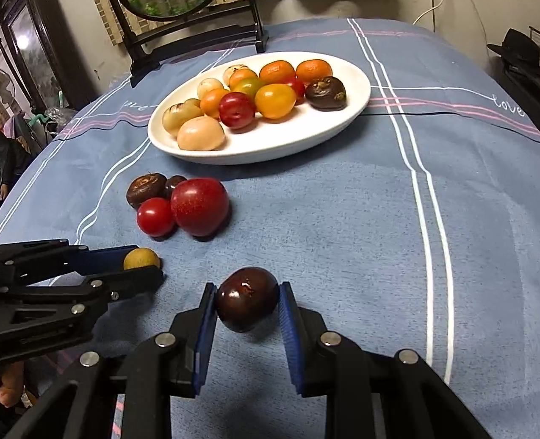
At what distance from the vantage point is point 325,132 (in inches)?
7.53

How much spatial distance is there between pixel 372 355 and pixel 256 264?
104mm

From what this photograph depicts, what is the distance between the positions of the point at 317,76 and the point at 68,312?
31.2cm

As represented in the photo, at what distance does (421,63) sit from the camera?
0.302 metres

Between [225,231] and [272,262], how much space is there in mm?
44

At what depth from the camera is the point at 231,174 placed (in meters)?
0.223

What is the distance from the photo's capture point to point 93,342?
5.49 inches

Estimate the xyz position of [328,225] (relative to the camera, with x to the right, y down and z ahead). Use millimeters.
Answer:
(39, 4, 173)

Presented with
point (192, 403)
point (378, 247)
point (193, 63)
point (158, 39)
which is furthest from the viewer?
point (158, 39)

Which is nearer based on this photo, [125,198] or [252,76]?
[125,198]

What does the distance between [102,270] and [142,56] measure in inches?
25.83

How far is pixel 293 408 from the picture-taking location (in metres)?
0.103

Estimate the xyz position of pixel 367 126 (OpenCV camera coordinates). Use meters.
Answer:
(0.097, -0.091, 0.231)

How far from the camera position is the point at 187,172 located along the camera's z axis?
24.4 cm

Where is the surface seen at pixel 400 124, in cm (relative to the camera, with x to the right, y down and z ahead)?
(13.0, -9.3, 22.3)

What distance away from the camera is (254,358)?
0.126m

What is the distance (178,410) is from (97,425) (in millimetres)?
82

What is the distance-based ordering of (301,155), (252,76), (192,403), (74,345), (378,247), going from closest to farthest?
(74,345) → (192,403) → (378,247) → (301,155) → (252,76)

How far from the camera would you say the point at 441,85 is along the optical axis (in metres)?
0.254

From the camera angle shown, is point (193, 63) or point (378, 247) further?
point (193, 63)

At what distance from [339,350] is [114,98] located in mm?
675

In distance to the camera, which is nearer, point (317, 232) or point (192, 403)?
point (192, 403)

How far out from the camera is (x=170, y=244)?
0.188 metres
